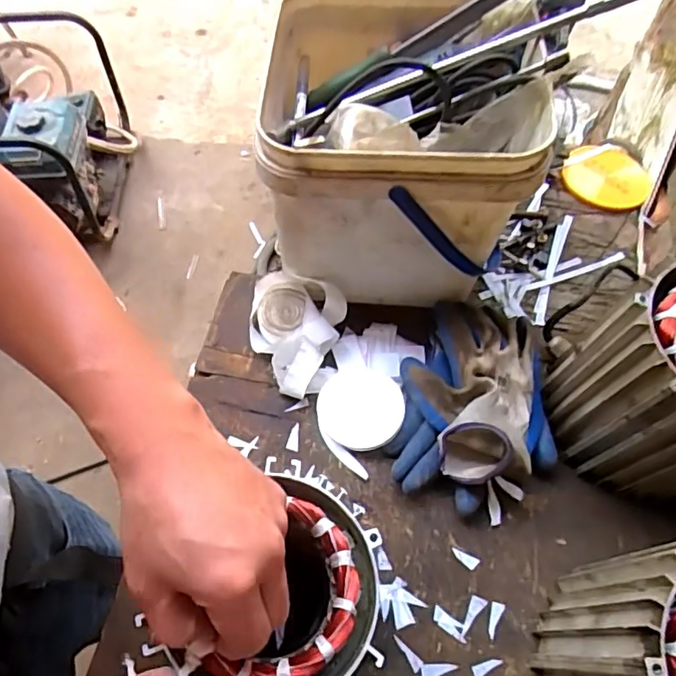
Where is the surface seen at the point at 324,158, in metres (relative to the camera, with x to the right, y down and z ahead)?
(-0.011, -0.121, 0.385)

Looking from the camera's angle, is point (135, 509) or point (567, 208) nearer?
point (135, 509)

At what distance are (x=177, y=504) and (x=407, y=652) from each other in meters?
0.262

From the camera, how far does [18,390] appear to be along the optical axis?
1.289m

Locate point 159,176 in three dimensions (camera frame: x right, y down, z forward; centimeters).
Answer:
(-57.8, -51.8, 176.1)

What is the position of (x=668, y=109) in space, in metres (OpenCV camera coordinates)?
(0.522, -0.362, 0.971)

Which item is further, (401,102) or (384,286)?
(384,286)

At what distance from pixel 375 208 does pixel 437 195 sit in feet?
0.146

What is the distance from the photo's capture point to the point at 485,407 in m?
0.473

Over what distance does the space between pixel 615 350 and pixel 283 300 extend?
0.906 feet

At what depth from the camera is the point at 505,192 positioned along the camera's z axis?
40.5cm

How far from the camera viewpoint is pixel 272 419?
50.0cm

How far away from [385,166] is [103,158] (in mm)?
1600

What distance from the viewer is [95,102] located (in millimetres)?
1638

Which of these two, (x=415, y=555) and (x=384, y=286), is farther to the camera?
(x=384, y=286)

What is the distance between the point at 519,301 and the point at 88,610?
20.12 inches

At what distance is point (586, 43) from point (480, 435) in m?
2.094

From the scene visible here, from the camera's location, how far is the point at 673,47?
1016 mm

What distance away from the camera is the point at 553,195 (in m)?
0.628

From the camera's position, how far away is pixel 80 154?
4.709ft

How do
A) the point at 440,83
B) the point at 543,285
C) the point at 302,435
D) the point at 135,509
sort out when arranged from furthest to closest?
the point at 543,285
the point at 302,435
the point at 440,83
the point at 135,509

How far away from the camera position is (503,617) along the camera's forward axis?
0.431 metres

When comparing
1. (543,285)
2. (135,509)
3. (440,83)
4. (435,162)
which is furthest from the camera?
(543,285)
